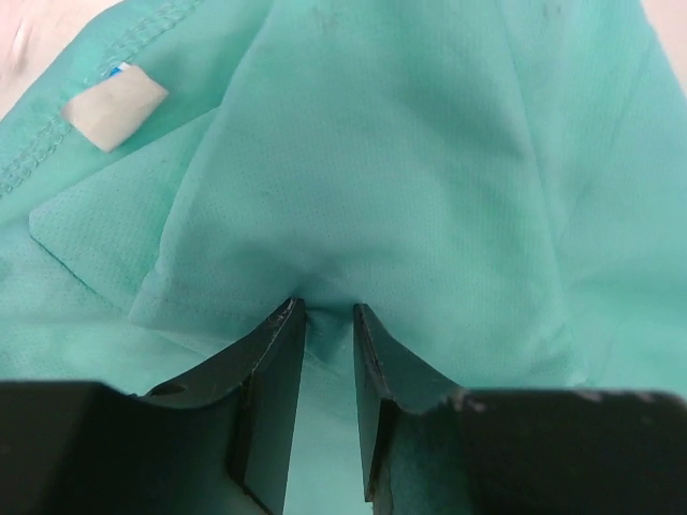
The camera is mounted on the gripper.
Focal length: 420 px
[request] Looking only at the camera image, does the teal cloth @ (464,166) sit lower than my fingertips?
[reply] no
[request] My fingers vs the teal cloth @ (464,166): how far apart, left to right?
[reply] right by 4.6 cm
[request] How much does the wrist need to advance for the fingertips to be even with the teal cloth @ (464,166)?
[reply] 3.3 cm
